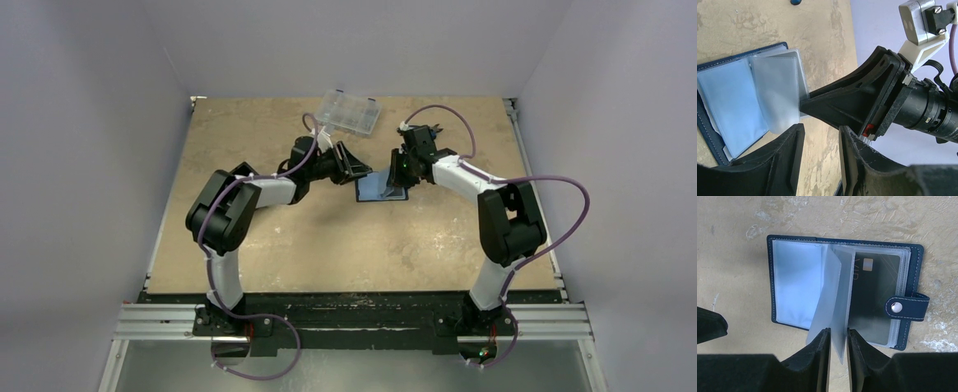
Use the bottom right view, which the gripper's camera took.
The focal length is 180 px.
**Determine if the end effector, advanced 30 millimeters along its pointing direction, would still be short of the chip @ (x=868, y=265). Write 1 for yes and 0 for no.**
1

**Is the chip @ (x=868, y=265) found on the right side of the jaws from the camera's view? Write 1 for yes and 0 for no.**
1

